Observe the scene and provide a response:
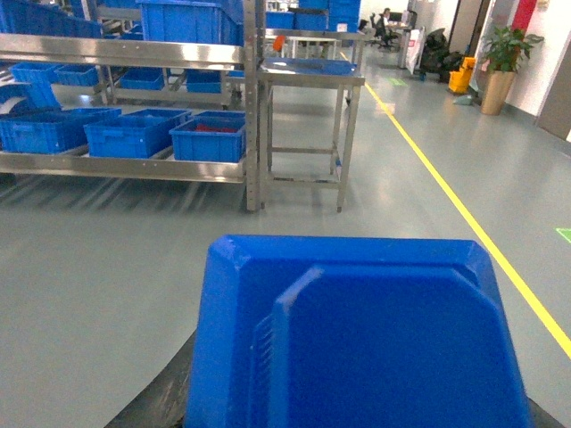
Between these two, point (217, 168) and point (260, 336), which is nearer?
point (260, 336)

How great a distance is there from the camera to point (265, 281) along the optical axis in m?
0.07

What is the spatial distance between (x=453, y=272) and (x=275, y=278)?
32 mm

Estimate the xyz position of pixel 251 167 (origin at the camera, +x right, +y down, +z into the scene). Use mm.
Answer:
(-232, -310, 1999)

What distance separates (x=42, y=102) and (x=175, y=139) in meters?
1.27

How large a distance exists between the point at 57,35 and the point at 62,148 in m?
0.58

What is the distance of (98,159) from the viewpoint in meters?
1.83

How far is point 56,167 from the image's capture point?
1852 millimetres

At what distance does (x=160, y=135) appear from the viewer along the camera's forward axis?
2.02m

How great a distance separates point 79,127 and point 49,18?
1.767ft

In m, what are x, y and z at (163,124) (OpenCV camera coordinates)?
(-0.741, -0.568, 2.066)

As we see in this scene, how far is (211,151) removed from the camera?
1852 millimetres

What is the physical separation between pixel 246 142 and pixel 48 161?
39.91 inches

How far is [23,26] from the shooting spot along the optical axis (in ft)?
5.32

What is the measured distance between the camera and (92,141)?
6.079 ft

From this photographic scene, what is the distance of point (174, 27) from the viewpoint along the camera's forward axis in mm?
1533

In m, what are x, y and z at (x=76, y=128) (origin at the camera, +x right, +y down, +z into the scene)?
(-1.206, -0.527, 1.999)

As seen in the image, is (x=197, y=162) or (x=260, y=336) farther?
(x=197, y=162)

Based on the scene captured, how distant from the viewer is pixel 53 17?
1818 mm

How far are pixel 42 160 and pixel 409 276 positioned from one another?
7.296 feet

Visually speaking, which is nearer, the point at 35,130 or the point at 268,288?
the point at 268,288
